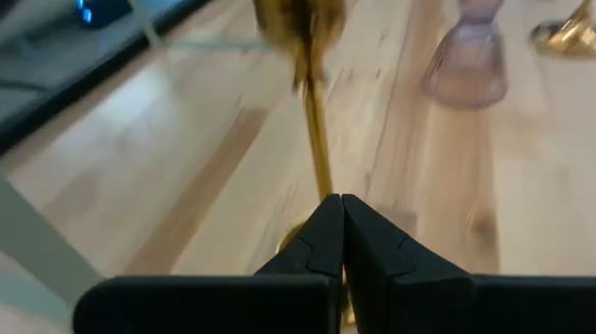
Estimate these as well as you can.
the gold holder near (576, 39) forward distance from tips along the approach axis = 221 mm
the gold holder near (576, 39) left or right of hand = Right
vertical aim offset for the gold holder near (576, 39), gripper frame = 53 mm up
